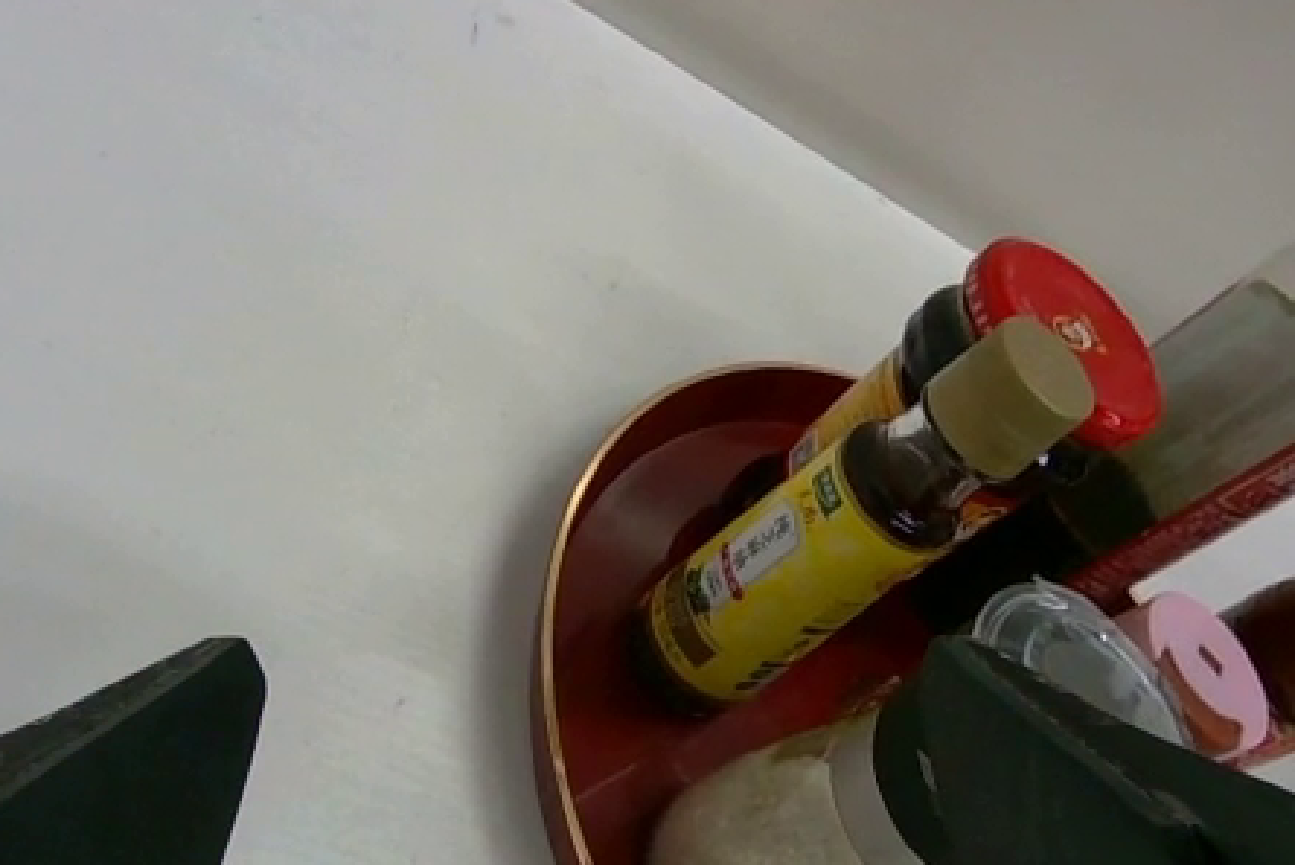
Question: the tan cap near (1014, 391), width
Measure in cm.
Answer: ~3.4 cm

